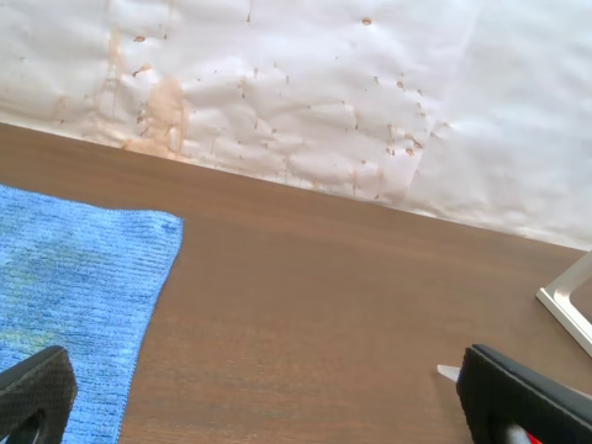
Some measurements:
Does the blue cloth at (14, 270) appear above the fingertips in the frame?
Yes.
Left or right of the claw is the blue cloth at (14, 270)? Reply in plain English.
To grasp the blue cloth at (14, 270), the jaws have to slide left.
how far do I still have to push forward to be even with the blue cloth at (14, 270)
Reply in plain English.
Looking down the gripper's axis, the fingertips are behind the blue cloth at (14, 270) by 19.2 cm.
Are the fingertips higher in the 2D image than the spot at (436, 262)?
No.
